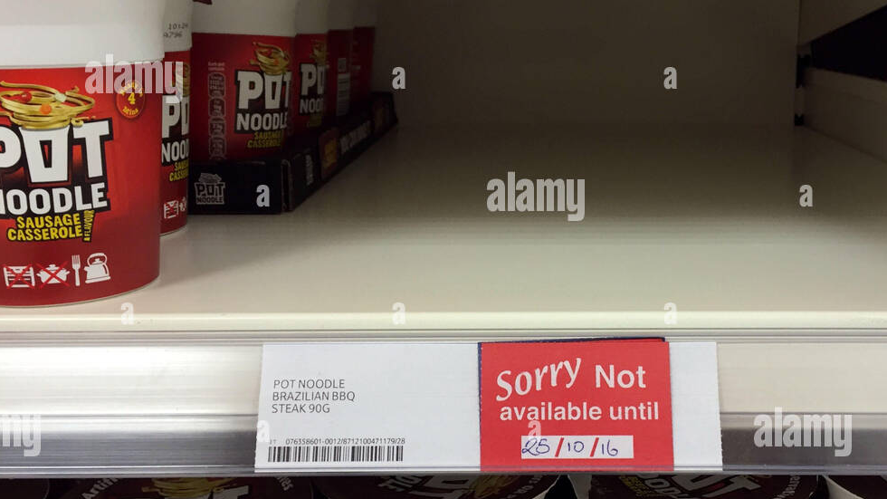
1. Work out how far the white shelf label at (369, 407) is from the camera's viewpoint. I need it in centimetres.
41 centimetres
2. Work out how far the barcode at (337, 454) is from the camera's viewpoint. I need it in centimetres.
41 centimetres
